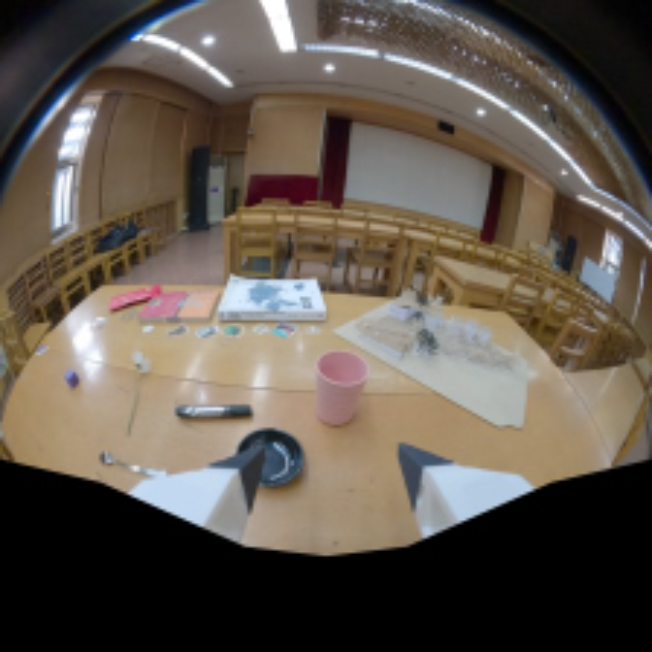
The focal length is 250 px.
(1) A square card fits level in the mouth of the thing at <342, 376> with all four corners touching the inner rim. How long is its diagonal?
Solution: 3 inches
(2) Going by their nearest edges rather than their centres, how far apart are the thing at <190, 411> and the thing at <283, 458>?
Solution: 2 inches
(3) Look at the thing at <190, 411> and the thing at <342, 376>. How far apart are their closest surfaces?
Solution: 4 inches
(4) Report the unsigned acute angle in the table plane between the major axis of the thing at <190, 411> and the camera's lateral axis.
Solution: 14 deg
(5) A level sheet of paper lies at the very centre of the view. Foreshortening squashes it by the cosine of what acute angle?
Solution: 58 deg
